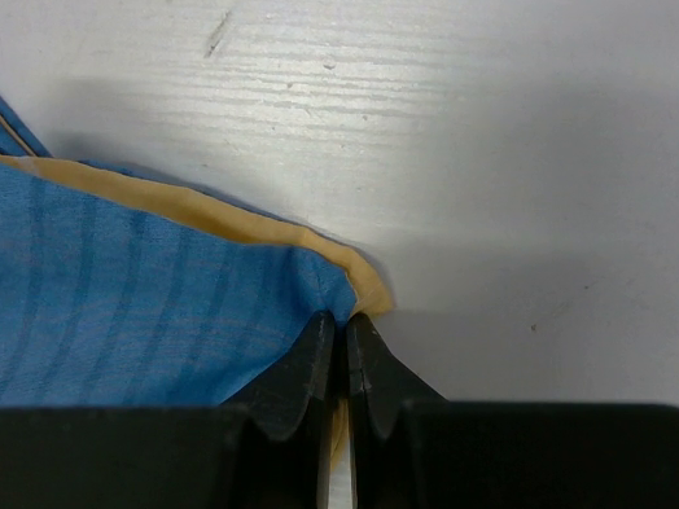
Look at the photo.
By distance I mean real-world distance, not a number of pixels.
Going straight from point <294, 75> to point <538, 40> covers 63 mm.
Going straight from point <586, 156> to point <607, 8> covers 35 mm.
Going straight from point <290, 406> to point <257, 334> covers 69 mm.
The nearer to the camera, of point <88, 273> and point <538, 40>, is point <538, 40>.
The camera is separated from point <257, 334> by 148 mm.
